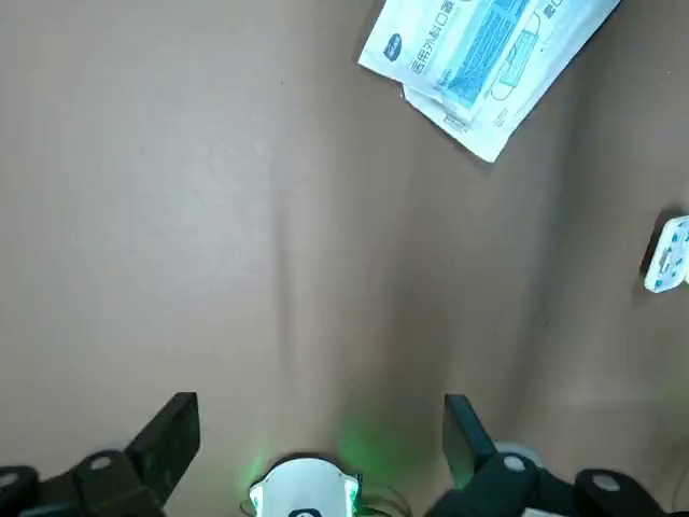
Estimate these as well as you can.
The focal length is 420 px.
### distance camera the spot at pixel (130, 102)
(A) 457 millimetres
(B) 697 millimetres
(A)

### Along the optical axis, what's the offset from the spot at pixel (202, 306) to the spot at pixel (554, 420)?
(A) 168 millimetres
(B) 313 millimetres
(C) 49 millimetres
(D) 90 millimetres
(A)

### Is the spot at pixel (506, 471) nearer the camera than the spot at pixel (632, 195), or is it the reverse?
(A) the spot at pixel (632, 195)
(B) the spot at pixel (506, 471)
(B)

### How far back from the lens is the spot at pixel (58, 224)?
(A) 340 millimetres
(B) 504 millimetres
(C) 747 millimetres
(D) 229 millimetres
(B)

